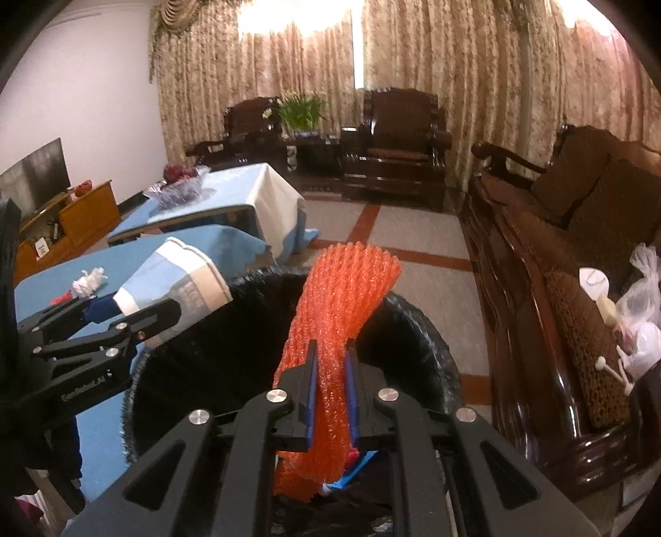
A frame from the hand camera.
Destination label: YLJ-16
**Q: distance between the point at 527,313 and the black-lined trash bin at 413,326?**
0.54 m.

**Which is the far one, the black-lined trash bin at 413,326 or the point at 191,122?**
The point at 191,122.

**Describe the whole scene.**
This is a living room with dark carved wooden seating, patterned curtains and tables covered in blue cloth. A TV stands on a wooden cabinet to the left, and a green plant sits between two armchairs at the back. In the foreground, black gripper jaws hold red bubble wrap above a black-lined bin.

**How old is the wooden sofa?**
I can't tell its age from the photo.

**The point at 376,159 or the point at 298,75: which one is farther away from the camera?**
The point at 298,75.

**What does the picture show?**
A gripper holds a piece of red bubble wrap over a bin lined with a black bag in a living room.

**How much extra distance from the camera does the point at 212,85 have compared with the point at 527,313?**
1.72 m.

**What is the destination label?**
YLJ-16

